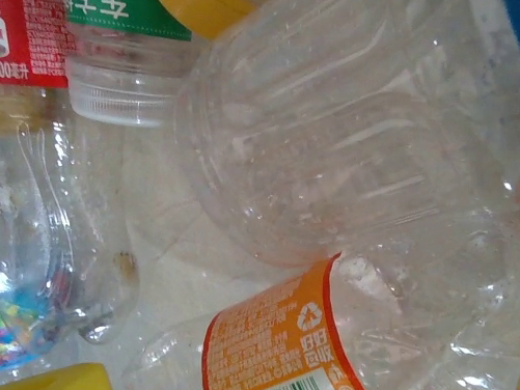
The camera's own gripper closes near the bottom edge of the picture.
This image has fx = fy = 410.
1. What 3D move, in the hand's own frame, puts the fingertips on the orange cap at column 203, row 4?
Left 28mm, up 78mm, forward 52mm
